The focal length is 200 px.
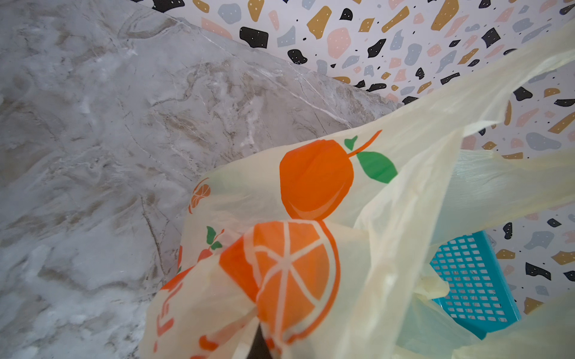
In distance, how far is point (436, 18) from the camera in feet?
1.318

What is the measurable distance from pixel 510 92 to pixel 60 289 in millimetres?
334

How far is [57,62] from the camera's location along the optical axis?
0.238 m

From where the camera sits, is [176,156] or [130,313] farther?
[176,156]

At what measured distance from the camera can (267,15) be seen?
36.4 centimetres

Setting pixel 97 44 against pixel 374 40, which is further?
pixel 374 40

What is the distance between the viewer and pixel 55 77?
9.19 inches

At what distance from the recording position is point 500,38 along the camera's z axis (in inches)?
17.93

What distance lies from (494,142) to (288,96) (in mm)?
630

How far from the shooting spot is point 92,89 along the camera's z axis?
24.7 cm

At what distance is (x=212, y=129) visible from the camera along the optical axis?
0.302 m

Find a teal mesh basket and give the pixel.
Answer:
[466,280]

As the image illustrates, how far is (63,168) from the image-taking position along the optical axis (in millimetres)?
213

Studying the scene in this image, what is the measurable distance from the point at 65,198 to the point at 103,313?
116 mm

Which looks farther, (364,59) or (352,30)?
(364,59)

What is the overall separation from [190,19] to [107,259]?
1.236ft

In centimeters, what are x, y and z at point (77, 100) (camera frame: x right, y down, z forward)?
(-24.2, -9.6, 23.6)

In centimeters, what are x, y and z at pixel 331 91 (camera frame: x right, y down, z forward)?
(10.8, -20.6, 46.2)
